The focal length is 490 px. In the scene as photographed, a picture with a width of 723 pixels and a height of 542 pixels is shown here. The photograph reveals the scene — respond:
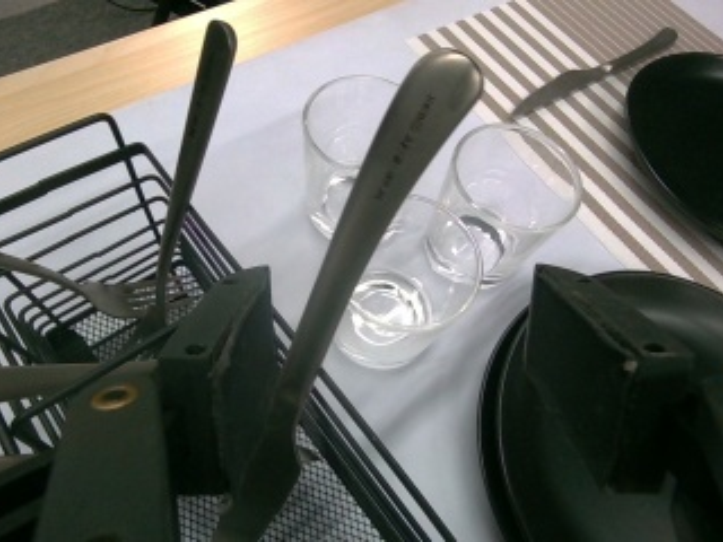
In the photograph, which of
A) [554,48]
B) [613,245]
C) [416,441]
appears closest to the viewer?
[416,441]

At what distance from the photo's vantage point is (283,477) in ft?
0.564

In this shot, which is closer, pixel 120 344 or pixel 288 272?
pixel 120 344

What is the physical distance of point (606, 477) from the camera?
7.3 centimetres

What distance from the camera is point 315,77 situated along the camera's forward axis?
39.6 centimetres

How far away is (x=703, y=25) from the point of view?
1.646ft

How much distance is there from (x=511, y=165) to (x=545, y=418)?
0.148 meters

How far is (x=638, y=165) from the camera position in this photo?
1.304 feet

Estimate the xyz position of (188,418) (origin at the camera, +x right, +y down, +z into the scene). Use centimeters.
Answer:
(-2.5, 2.2, 7.1)

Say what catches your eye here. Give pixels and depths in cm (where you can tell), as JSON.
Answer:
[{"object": "basket", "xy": [23, 226]}, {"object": "steel utensil handle", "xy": [373, 215], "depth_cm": 12.8}]

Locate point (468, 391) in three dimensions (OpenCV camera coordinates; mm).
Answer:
(64, 72, 294)

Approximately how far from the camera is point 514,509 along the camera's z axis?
0.234 metres

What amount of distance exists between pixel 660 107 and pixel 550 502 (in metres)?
0.345

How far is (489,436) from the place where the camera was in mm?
259

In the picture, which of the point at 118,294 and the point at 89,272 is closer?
the point at 118,294

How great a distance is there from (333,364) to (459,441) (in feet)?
0.278

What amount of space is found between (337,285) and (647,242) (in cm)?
31.3

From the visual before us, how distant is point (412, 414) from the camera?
283 mm
